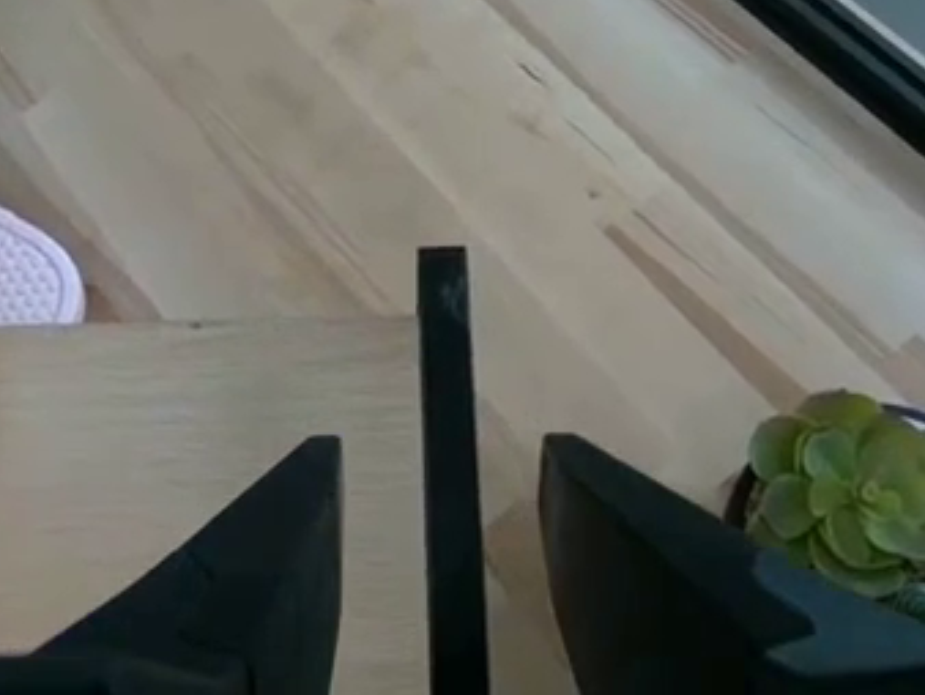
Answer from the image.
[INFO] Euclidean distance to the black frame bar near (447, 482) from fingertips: 0.071 meters
